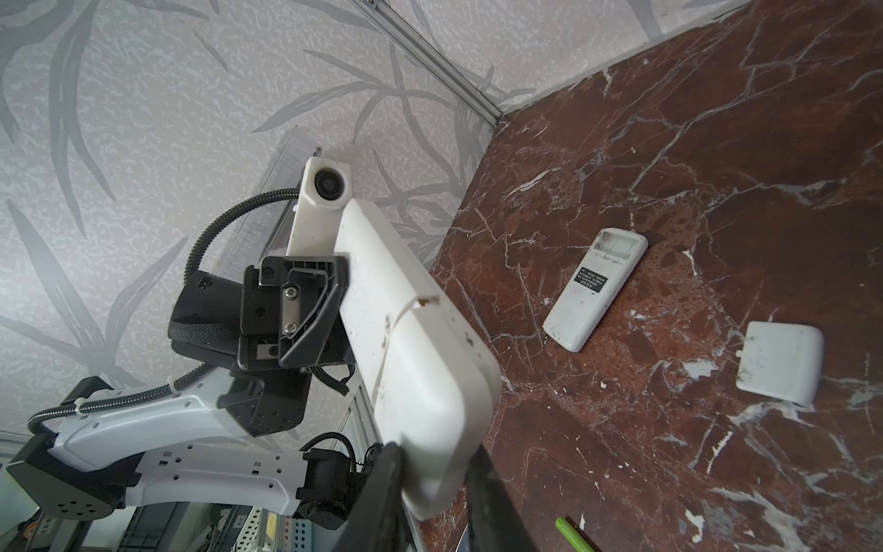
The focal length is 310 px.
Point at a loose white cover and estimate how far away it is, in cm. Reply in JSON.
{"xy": [778, 364], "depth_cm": 20.9}
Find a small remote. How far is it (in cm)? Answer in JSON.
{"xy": [592, 291], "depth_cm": 33.6}
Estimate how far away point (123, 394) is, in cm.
32.3
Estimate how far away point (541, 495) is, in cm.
31.2
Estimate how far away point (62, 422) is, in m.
0.311
